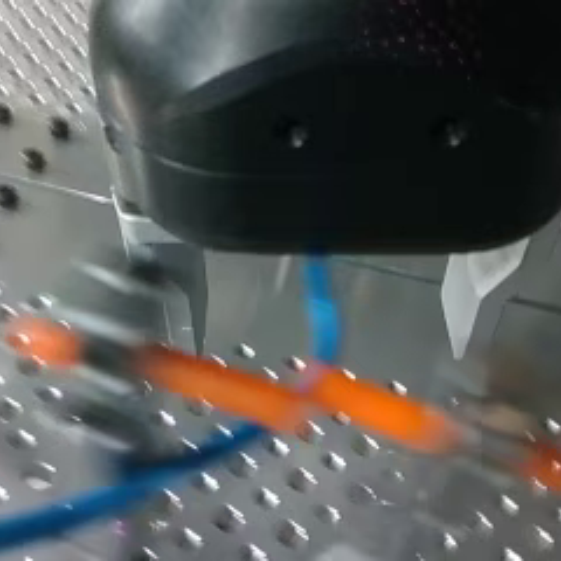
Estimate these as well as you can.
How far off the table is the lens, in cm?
The camera is at 20.1 centimetres.
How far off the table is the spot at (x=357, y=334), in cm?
Its height is 0.0 centimetres.
